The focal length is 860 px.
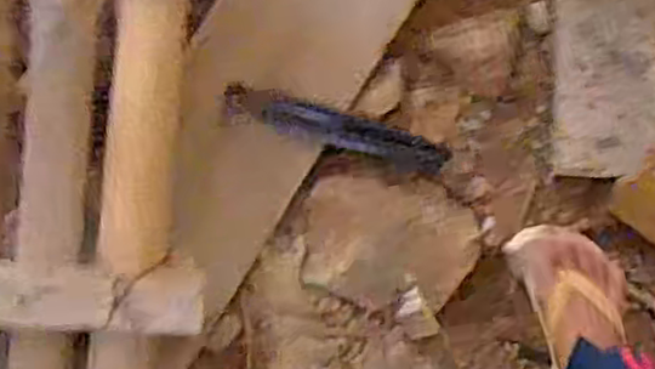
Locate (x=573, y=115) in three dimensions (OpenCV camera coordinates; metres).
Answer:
(0.294, -0.082, 1.016)

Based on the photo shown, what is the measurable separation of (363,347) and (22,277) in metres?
0.363

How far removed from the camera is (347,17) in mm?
928

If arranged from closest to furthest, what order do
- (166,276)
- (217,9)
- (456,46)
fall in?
(166,276)
(217,9)
(456,46)

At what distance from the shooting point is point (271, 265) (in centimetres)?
93.5

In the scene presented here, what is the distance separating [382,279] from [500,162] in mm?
197

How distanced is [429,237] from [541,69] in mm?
247

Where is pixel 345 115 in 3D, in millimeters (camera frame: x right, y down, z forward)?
(20, -75, 940)

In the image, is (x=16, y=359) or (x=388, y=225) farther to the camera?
(x=388, y=225)

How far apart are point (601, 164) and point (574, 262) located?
0.485 ft

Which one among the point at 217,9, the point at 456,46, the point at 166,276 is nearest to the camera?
the point at 166,276

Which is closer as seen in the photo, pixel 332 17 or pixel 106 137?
pixel 106 137

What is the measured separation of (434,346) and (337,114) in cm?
28.1

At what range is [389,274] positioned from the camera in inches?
37.48

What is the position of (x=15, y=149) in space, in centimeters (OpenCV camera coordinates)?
(-28.3, -3.2, 80.8)

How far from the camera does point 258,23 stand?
2.970 feet

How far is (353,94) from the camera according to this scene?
94.0 centimetres

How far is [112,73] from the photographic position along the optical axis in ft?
2.732

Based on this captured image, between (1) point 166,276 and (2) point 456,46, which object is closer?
(1) point 166,276

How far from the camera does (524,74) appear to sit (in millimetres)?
1010

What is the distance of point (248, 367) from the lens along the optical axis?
931mm

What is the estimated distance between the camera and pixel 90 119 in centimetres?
82.8

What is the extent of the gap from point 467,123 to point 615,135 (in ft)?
0.613
